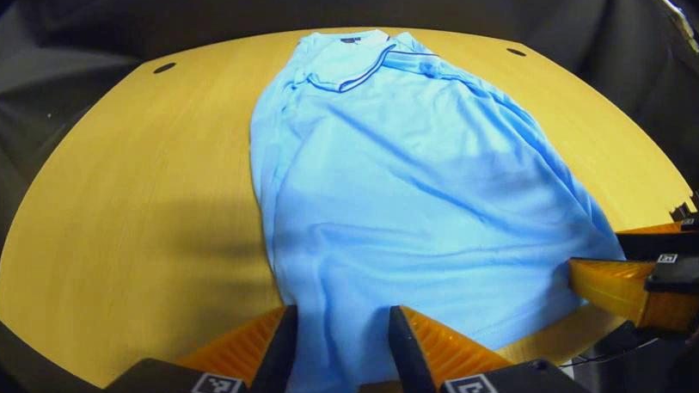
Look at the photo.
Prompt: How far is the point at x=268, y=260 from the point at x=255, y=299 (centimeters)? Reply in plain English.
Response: The Euclidean distance from the point at x=268, y=260 to the point at x=255, y=299 measures 3.0 centimeters.

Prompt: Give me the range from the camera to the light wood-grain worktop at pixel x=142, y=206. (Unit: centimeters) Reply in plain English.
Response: From the viewpoint of this photo, the light wood-grain worktop at pixel x=142, y=206 is 19.3 centimeters away.

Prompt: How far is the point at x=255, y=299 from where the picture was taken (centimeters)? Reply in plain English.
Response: Along the camera's viewing axis, the point at x=255, y=299 is 14.8 centimeters out.

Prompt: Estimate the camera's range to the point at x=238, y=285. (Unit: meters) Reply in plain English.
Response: The distance from the camera to the point at x=238, y=285 is 0.153 meters.

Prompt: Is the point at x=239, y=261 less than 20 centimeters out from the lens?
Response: Yes

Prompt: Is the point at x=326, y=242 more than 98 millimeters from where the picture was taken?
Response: Yes

